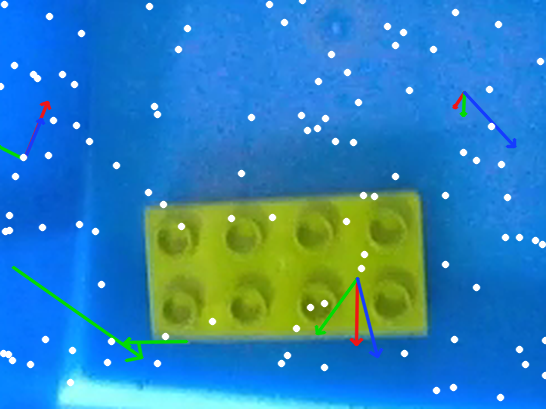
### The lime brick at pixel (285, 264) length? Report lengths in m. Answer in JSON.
{"estimate_m": 0.065}

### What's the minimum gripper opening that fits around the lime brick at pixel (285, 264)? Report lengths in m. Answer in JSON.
{"estimate_m": 0.033}

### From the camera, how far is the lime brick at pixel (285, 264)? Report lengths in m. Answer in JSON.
{"estimate_m": 0.206}

